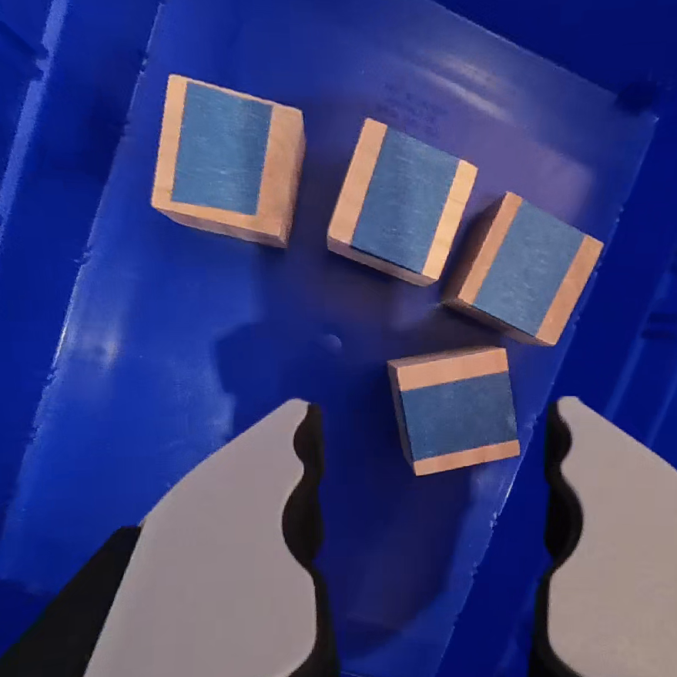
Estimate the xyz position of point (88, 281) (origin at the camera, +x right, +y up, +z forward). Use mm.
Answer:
(-87, 17, 249)

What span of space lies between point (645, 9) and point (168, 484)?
0.233 m

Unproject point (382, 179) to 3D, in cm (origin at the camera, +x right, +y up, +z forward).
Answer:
(1.6, 4.9, 20.9)

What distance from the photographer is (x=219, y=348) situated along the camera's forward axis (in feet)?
0.818

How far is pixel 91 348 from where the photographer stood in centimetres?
24.9

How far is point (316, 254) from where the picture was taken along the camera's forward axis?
0.249m

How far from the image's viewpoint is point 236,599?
7.9 centimetres

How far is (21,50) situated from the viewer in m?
0.189

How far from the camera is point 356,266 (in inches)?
9.79

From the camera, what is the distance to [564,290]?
0.209 metres

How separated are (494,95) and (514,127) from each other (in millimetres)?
14

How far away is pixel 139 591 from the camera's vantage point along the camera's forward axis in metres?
0.083

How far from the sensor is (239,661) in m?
0.070

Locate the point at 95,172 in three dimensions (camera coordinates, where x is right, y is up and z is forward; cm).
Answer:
(-7.8, 5.2, 23.8)
